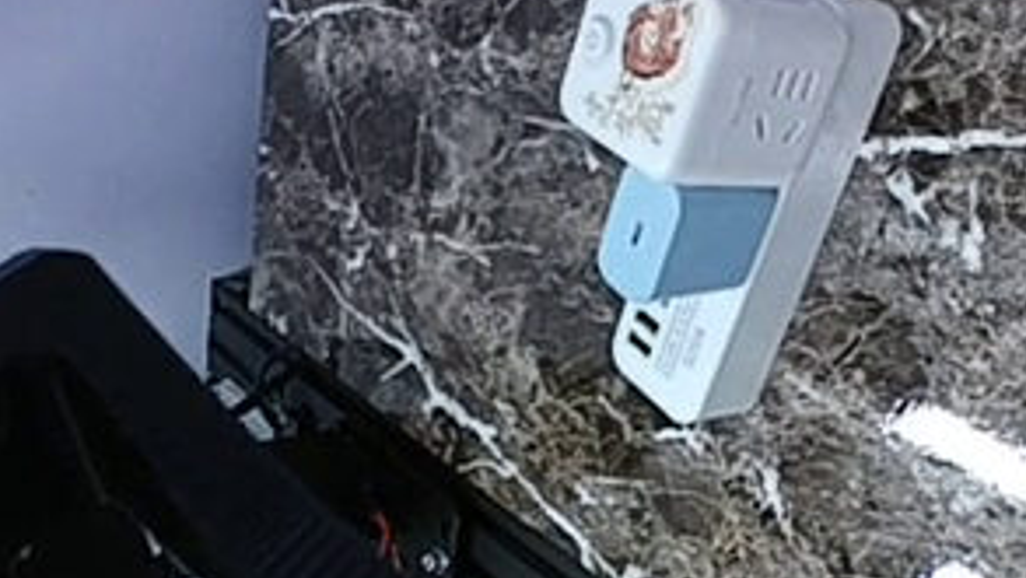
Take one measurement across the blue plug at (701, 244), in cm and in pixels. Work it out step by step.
True size ~ 4.8 cm
Edges: (605, 232), (754, 252)
Size in pixels = sqrt((754 - 605)**2 + (252 - 232)**2) = 150 px
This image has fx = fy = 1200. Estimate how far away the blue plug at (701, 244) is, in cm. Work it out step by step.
Depth = focal length * true size / size in pixels = 1200 * 4.8 / 150 = 38.4 cm
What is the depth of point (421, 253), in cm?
59.1
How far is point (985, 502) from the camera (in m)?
0.364
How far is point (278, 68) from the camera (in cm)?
68.4
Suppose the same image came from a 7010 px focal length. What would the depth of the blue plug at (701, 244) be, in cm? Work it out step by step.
Depth = focal length * true size / size in pixels = 7010 * 4.8 / 150 = 224.3 cm
